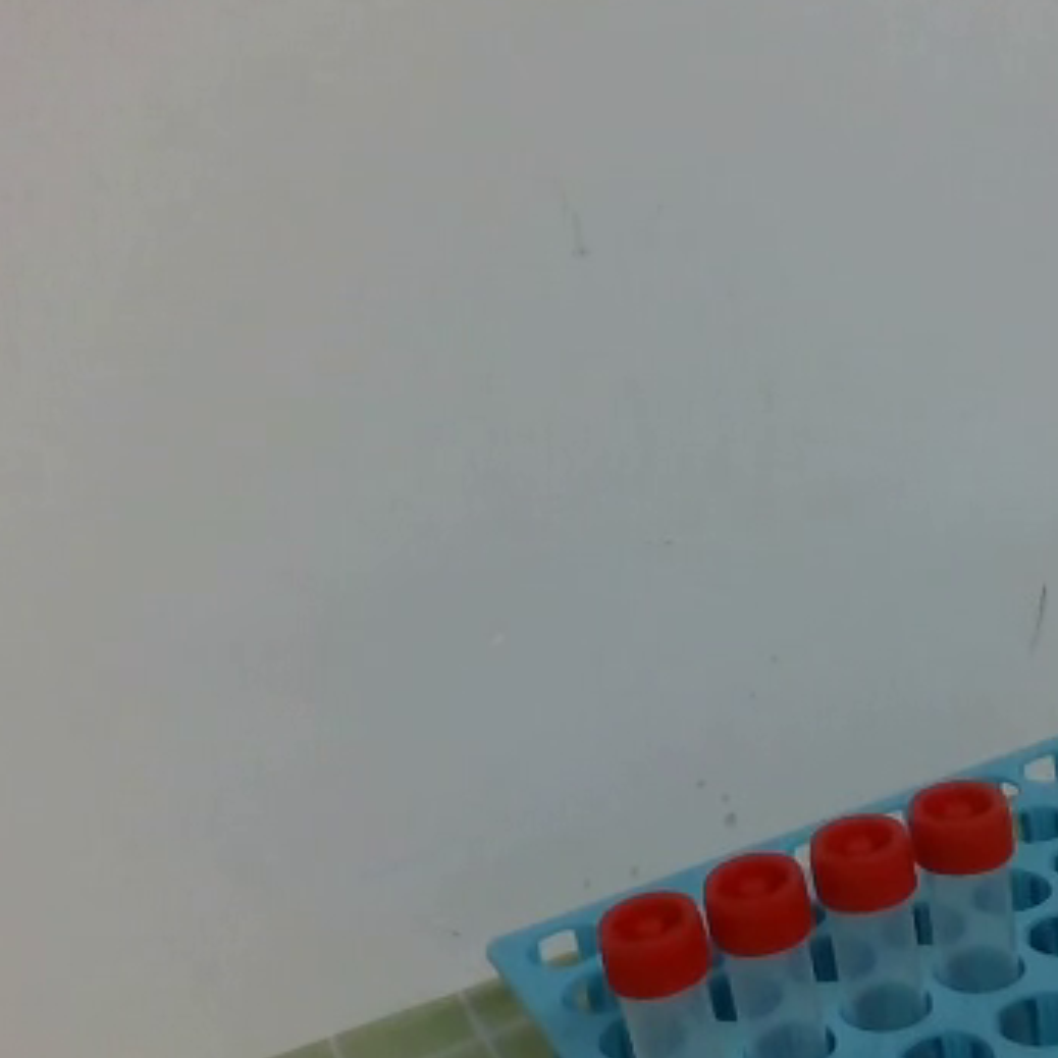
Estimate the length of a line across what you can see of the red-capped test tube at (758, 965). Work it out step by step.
True size ≈ 2.5 cm
Opposite edges: (724, 972), (808, 955)
Apparent size = √((808 - 724)² + (972 - 955)²) = 86 px
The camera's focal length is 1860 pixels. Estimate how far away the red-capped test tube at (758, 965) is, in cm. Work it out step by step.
Distance = focal length × true size / apparent size = 1860 × 2.5 / 86 = 54.1 cm
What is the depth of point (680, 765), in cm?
75.4
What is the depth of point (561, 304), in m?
0.69
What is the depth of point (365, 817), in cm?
70.9
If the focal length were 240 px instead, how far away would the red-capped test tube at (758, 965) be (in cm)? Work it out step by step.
Distance = focal length × true size / apparent size = 240 × 2.5 / 86 = 7.0 cm
